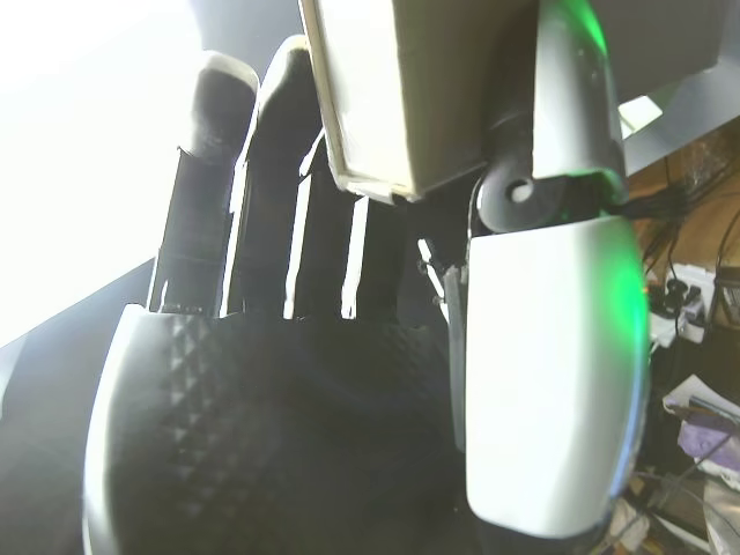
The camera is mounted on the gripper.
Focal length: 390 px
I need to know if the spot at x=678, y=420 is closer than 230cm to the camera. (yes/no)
yes
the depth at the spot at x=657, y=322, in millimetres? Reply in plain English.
The distance from the camera to the spot at x=657, y=322 is 951mm.
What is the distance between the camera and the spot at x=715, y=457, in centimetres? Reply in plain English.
The camera sees the spot at x=715, y=457 at a depth of 98.4cm.
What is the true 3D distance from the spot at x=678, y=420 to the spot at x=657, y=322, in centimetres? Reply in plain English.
A string stretched from the spot at x=678, y=420 to the spot at x=657, y=322 would measure 31.5cm.
